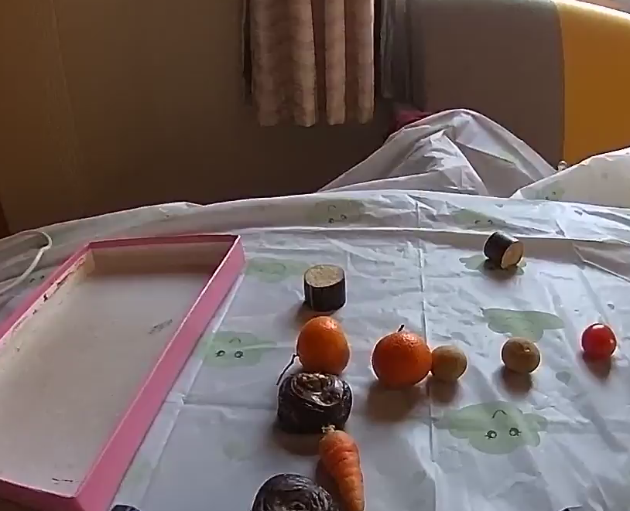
<question>How much distance separates the camera from the fruit at (399, 358)?
[A] 29.5 cm [B] 52.3 cm [C] 16.6 cm [D] 92.8 cm</question>
<answer>A</answer>
<question>Determine whether the bare tray at (204, 306) is positioned at a distance of less than 30 cm from the camera.
[A] Yes [B] No</question>
<answer>B</answer>
<question>Hey, which is nearer the camera, the point at (261, 216) or the point at (218, 390)?
[A] the point at (261, 216) [B] the point at (218, 390)</question>
<answer>B</answer>
<question>What's the depth to the point at (607, 332)?
[A] 31.5 cm [B] 50.6 cm [C] 19.5 cm [D] 81.5 cm</question>
<answer>A</answer>
<question>How far is the fruit at (399, 358) located from the point at (35, 95)?
[A] 161.8 cm [B] 76.5 cm [C] 342.3 cm [D] 723.9 cm</question>
<answer>A</answer>
<question>Taking depth into account, what's the distance between the point at (184, 166) and the bare tray at (204, 306)?
[A] 118.6 cm [B] 254.3 cm [C] 55.3 cm [D] 25.8 cm</question>
<answer>A</answer>
